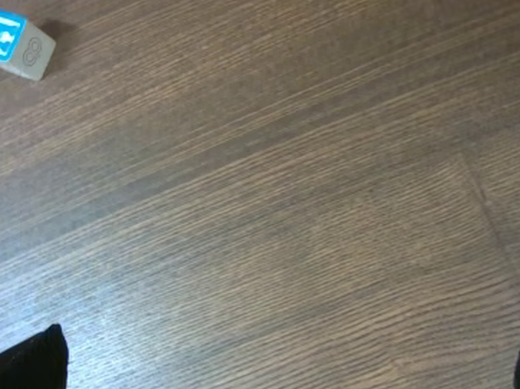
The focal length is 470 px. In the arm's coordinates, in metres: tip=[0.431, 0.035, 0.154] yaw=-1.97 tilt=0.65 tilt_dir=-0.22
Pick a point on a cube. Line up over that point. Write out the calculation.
Cube: at (13, 43)
Going straight down, the gripper lands at: (332, 312)
Offset right in the picture ≈ -0.193 m
Offset up in the picture ≈ 0.159 m
Picture right, in the arm's axes = (cos(yaw), sin(yaw)) = (cos(-1.97), sin(-1.97)) = (-0.389, -0.921)
Picture up, in the arm's axes = (-sin(yaw), cos(yaw)) = (0.921, -0.389)
Move = offset right × picture right + offset up × picture up = -0.193 × (-0.389, -0.921) + 0.159 × (0.921, -0.389) = (0.222, 0.116) m
New position = tip + move = (0.431, 0.035) + (0.222, 0.116) = (0.653, 0.151) m
Distance to move = √(0.222² + 0.116²) = 0.250 m
Lined up before the move (within 0.02 m)? 0.250 ≥ 0.02, so no
